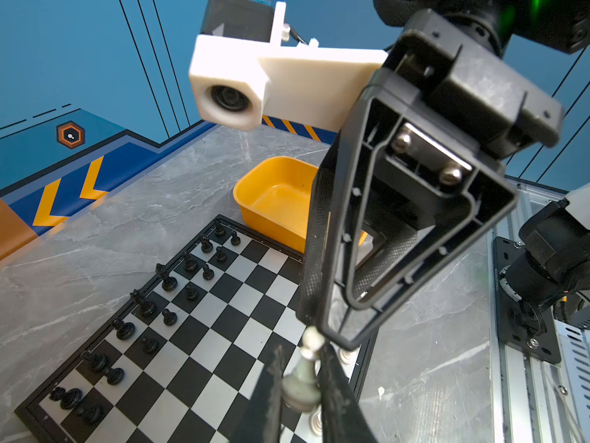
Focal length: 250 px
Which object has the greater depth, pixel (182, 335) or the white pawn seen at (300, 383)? Pixel (182, 335) is the more distant one.
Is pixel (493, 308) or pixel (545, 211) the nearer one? That would be pixel (545, 211).
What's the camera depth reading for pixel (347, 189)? I'd say 8.6 cm.
